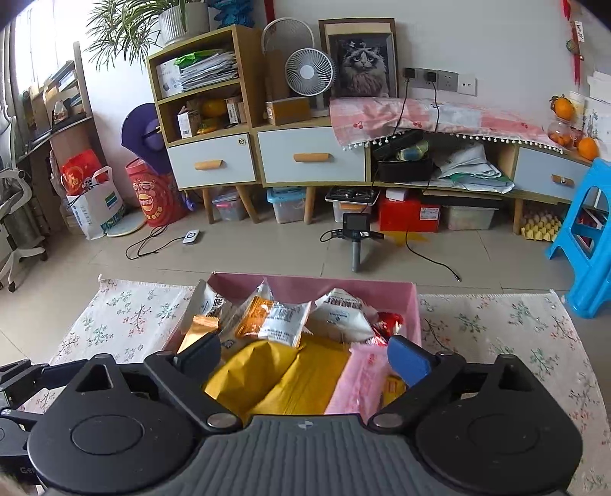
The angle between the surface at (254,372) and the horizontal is 36 deg.
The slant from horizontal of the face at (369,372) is 7 deg.
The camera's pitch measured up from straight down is 53 deg.
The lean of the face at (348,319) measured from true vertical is 78 deg.
